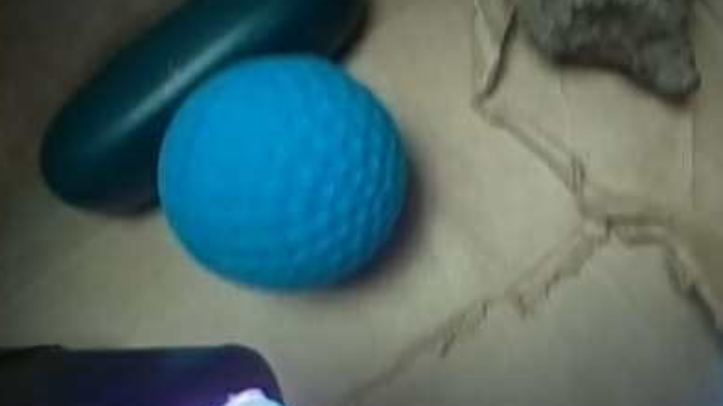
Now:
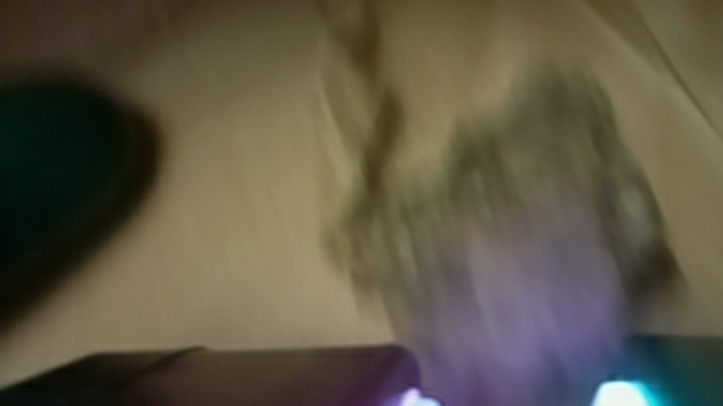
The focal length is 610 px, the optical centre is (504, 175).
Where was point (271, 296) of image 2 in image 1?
[434, 135]
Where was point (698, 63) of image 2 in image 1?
out of view
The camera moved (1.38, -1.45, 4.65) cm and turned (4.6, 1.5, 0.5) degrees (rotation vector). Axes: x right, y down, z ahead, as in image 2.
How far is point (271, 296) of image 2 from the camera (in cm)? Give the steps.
Match in image 1: (434, 135)
Lens distortion: small
Corrected for the turn = (434, 135) rotated by (-4.6, -1.5, -0.5) degrees = (418, 185)
Parallax in x = 418 - 271 = 147 px
Pixels from centre = 418 - 504 = -86 px
Depth = (focal length × move right - pixels from centre × move ahead) / parallax = (610 × 1.38 - (-86) × 4.65) / 147 = (841.8 - (-399.9)) / 147 = 1241.7 / 147 = 8.4 cm
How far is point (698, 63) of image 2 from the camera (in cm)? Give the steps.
Match in image 1: out of view, so can't triangulate
Estimated depth ≈ 9.5 cm
